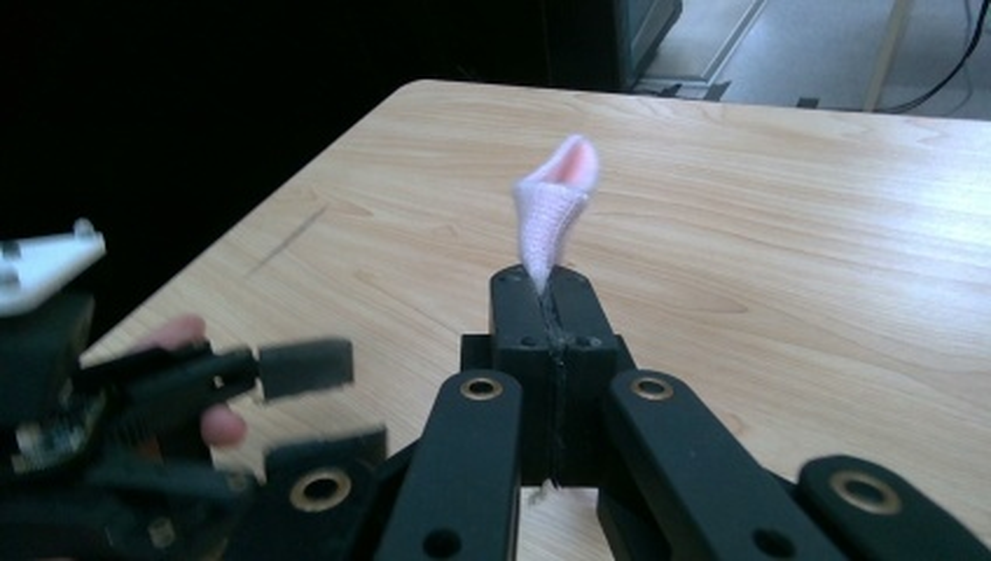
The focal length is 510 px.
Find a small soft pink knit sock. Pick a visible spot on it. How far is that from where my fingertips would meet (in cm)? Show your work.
Where the fingertips would meet: at (534, 309), depth ≈ 11.2 cm
Small soft pink knit sock: at (541, 239), depth ≈ 12.2 cm
Ahead = object depth - fingertip depth = 12.2 - 11.2 = 1.0 cm
Right of the fingertips ≈ 0.2 cm
Down from the fingertips ≈ -1.6 cm
Total distance = sqrt(ahead^2 + right^2 + down^2) = sqrt(1.0^2 + 0.2^2 + (-1.6)^2) = 1.9 cm
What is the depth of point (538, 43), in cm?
134.7
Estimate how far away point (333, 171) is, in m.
0.461
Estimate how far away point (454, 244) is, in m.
0.348
